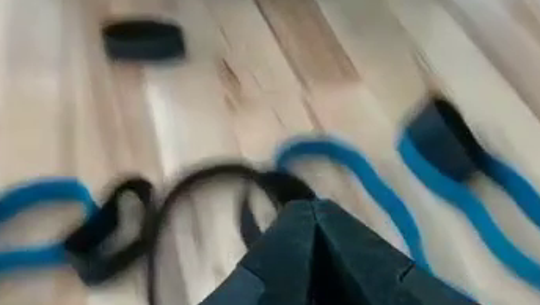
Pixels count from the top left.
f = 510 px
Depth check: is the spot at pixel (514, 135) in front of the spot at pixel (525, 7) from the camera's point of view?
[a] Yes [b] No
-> [a] Yes
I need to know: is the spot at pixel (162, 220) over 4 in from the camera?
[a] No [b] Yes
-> [b] Yes
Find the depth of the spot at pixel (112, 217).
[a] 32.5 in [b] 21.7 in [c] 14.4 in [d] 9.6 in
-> [d] 9.6 in
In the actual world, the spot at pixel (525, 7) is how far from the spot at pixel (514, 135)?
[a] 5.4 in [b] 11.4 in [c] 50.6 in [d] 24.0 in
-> [a] 5.4 in
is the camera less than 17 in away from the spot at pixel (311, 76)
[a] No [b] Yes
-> [b] Yes
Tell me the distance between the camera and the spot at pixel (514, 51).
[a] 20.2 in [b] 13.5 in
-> [b] 13.5 in
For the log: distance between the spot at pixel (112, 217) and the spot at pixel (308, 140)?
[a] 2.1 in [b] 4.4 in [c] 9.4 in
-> [b] 4.4 in
